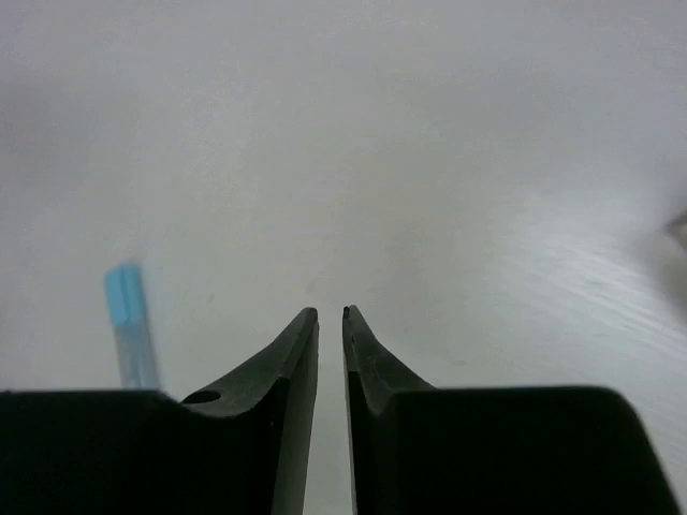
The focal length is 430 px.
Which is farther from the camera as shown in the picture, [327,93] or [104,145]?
[104,145]

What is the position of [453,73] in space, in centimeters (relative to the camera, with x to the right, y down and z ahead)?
(7.2, -12.5, 28.2)

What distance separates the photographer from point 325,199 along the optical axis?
0.289 m

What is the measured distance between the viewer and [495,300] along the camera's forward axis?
0.803 ft

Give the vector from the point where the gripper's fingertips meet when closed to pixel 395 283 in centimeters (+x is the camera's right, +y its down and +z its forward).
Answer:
(3.6, -0.5, 11.4)

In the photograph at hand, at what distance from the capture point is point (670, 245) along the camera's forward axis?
0.225 m

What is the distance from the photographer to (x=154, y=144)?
1.127 ft

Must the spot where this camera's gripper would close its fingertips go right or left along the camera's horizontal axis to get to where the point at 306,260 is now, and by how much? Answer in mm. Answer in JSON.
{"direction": "left", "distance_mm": 21}

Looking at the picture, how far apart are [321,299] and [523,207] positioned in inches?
5.35

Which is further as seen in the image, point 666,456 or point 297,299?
point 297,299

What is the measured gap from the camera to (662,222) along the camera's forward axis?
0.229m

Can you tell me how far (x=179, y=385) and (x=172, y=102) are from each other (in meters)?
0.226

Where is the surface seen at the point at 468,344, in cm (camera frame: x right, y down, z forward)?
(7.1, 4.9, 24.4)

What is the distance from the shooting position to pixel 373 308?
0.866 feet

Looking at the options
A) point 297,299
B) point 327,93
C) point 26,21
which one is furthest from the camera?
point 26,21

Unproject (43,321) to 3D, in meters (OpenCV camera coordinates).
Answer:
(-0.244, 0.049, 0.339)

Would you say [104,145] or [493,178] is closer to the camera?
[493,178]

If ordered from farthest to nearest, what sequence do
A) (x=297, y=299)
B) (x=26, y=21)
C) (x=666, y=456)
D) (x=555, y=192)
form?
(x=26, y=21) > (x=297, y=299) > (x=555, y=192) > (x=666, y=456)

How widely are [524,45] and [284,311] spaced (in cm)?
23.3

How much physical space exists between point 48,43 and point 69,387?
1.095 feet

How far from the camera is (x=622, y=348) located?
222mm

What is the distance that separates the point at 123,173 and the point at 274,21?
0.567 feet

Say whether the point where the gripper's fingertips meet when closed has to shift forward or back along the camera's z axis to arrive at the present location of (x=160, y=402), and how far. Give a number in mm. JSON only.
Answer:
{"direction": "back", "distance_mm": 113}

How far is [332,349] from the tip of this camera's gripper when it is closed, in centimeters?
12.3

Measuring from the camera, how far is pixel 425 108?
282 millimetres

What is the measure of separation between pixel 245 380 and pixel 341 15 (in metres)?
0.314

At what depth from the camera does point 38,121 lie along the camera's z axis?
392 millimetres
